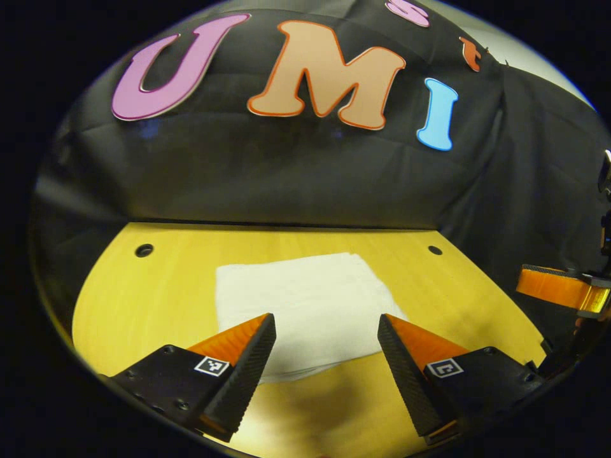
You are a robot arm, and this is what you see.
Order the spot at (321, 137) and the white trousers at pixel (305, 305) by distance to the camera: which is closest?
white trousers at pixel (305, 305)

